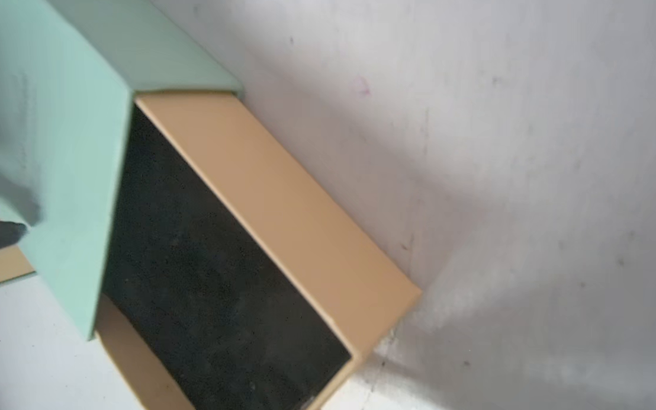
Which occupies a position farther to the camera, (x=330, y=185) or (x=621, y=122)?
(x=330, y=185)

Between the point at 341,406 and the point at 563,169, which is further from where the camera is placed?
the point at 341,406

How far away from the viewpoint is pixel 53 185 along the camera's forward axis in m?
0.109

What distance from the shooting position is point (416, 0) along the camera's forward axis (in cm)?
8.6

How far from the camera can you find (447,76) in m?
0.087

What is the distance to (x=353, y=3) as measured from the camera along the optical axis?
9.2 centimetres

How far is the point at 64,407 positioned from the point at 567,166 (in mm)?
308

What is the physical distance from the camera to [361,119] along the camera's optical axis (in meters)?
0.096

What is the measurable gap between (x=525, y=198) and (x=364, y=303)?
0.121 ft

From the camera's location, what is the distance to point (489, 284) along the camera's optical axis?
0.092 metres

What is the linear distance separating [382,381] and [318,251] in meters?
0.045

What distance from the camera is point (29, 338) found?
0.249 meters

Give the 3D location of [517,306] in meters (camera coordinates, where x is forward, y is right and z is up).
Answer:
(0.090, 0.040, -0.021)

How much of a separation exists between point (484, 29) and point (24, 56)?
11.4cm

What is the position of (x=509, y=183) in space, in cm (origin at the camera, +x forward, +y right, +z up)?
(8.6, 3.5, 0.4)

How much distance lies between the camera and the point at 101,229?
0.101m

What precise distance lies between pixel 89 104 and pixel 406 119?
0.073 metres

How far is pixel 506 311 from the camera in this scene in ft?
0.299

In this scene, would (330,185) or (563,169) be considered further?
(330,185)

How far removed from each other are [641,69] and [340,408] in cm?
10.1

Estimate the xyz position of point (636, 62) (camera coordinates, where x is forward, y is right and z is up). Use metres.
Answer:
(0.074, 0.050, 0.021)
